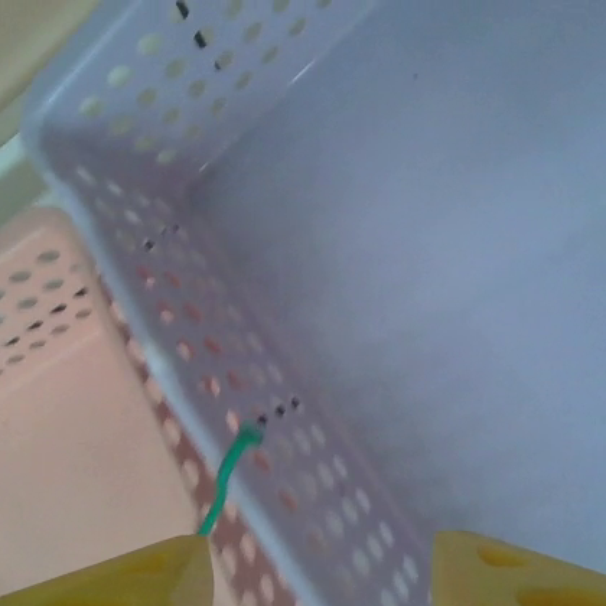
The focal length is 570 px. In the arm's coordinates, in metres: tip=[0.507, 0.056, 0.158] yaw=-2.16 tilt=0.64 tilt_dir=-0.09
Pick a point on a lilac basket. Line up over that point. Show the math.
Lilac basket: at (540, 261)
Where the gripper would land: (437, 467)
Offset right in the image ≈ 0.042 m
Offset up in the image ≈ 0.076 m
Image right, in the arm's axes = (cos(yaw), sin(yaw)) = (cos(-2.16), sin(-2.16)) = (-0.556, -0.831)
Image up, in the arm's axes = (-sin(yaw), cos(yaw)) = (0.831, -0.556)
Move = offset right × image right + offset up × image up = 0.042 × (-0.556, -0.831) + 0.076 × (0.831, -0.556) = (0.040, -0.077) m
Target = tip + move = (0.507, 0.056) + (0.040, -0.077) = (0.547, -0.021) m
Distance to move = √(0.040² + (-0.077)²) = 0.087 m
Lined up before the move (within 0.02 m)? 0.087 ≥ 0.02, so no
